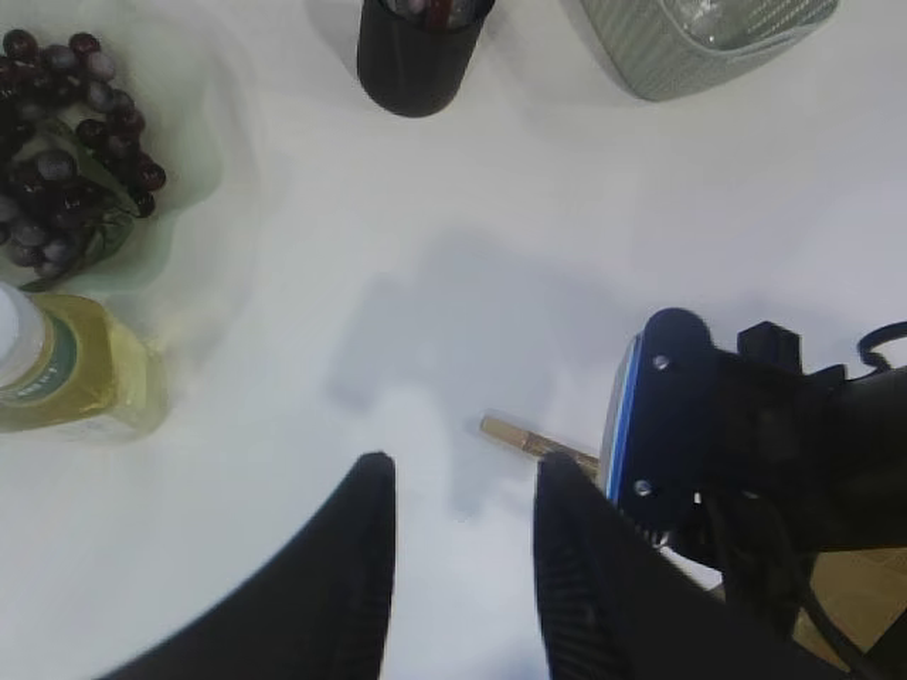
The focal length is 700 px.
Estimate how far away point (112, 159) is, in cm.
44.0
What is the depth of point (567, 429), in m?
0.492
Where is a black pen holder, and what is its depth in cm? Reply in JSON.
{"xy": [415, 57], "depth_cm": 45.0}
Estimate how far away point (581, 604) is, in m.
0.086
